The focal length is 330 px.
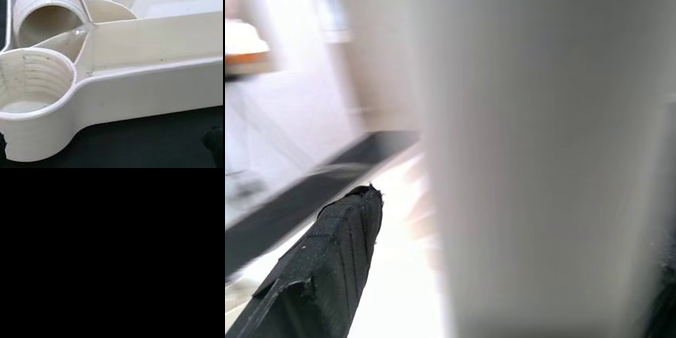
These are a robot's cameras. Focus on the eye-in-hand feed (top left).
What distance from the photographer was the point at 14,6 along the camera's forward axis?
0.209m

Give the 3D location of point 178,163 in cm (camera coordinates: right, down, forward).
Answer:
(3.4, 4.1, 16.9)

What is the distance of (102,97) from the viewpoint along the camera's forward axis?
0.168 m

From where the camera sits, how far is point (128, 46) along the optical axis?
208 mm

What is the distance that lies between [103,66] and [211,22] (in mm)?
72

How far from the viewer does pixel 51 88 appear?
18.3cm

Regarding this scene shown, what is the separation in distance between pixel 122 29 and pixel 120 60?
2.3cm

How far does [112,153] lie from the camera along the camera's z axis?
0.172 meters

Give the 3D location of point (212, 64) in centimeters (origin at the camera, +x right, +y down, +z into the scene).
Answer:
(5.1, -1.0, 17.4)

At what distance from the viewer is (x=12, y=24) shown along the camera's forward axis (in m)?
0.198

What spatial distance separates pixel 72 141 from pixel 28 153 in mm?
27

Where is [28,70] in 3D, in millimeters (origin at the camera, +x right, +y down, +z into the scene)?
(-47, -7, 182)

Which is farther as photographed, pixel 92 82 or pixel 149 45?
pixel 149 45

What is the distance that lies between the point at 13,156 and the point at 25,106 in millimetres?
35

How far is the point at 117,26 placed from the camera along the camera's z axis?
0.198 meters

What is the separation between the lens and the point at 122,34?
0.661 feet

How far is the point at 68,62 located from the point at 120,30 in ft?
0.155

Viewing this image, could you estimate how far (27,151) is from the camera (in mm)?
159

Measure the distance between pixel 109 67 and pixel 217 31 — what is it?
72 mm
